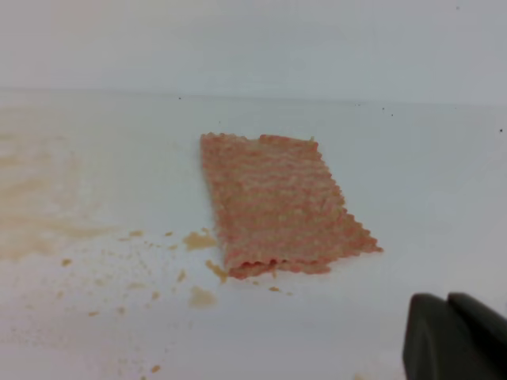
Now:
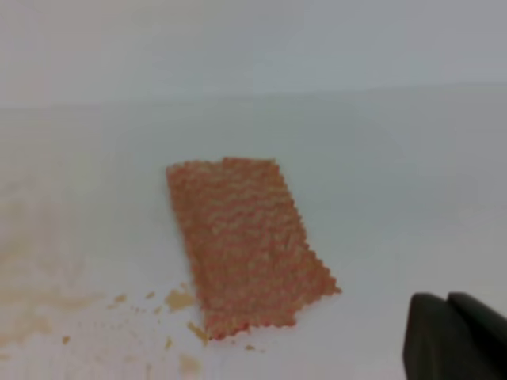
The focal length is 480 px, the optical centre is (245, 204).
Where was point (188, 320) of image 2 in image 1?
[206, 258]
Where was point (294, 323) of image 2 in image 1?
[328, 271]
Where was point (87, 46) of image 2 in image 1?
[141, 33]
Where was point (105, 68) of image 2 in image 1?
[154, 58]
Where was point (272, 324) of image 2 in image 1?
[301, 271]
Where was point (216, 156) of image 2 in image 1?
[252, 137]
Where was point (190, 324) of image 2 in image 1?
[208, 262]
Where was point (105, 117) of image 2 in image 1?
[146, 102]
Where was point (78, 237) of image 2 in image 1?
[100, 181]
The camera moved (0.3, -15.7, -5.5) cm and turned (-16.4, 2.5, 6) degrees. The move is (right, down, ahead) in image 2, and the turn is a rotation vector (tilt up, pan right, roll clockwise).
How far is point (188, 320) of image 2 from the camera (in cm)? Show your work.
In image 1: (206, 258)
Lens distortion: small
Without the rotation = (206, 258) rotated by (16.4, -2.5, -6) degrees = (183, 125)
Shift in y = 125 - 320 = -195 px
Pixels from centre = 125 - 204 = -79 px
Depth = (focal length · move down - pixels from centre · move ahead) / shift = (480 · (-15.7) - (-79) · (-5.5)) / (-195) = (-7536 - 434.5) / (-195) = -7970.5 / (-195) = 40.9 cm
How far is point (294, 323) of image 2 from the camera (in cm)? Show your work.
In image 1: (328, 271)
Lens distortion: small
Without the rotation = (328, 271) rotated by (16.4, -2.5, -6) degrees = (306, 125)
Shift in y = 125 - 323 = -198 px
Pixels from centre = 125 - 204 = -79 px
Depth = (focal length · move down - pixels from centre · move ahead) / shift = (480 · (-15.7) - (-79) · (-5.5)) / (-198) = (-7536 - 434.5) / (-198) = -7970.5 / (-198) = 40.3 cm
